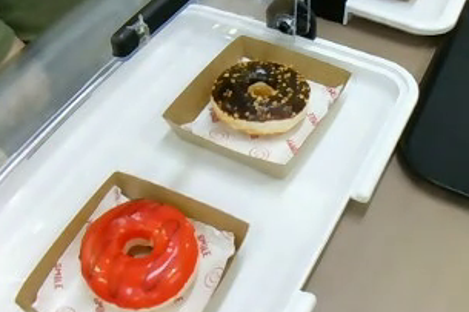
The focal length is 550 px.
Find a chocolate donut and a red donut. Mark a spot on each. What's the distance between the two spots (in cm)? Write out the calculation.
Chocolate donut: at (259, 97), depth ~ 51.7 cm
Red donut: at (146, 282), depth ~ 38.8 cm
Offset in the image plane ~ 16.7 cm
Depth offset = 51.7 - 38.8 = 12.9 cm
Distance = sqrt(offset in the image plane**2 + depth offset**2) = sqrt(16.7**2 + 12.9**2) = 21.1 cm
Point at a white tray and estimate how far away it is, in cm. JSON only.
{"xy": [116, 131], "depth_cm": 52.4}
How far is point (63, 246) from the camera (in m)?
0.425
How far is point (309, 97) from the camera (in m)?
0.553
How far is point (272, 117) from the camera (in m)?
0.504
